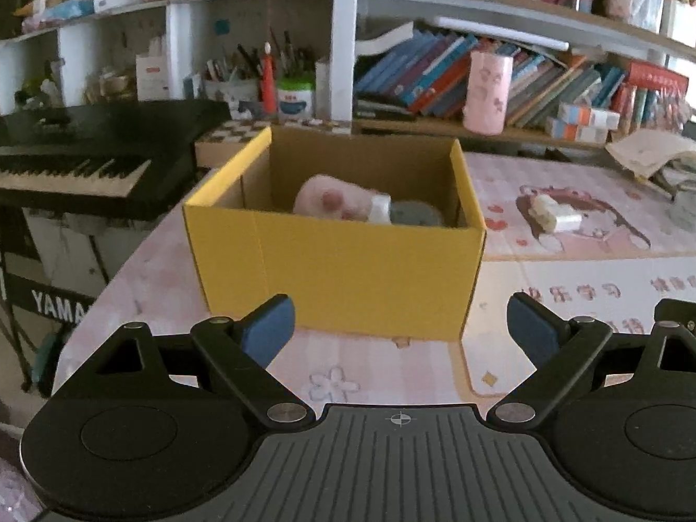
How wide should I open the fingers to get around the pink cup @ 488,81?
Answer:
8.2 cm
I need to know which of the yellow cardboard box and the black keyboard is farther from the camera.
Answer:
The black keyboard
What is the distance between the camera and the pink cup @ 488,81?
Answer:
73.2 cm
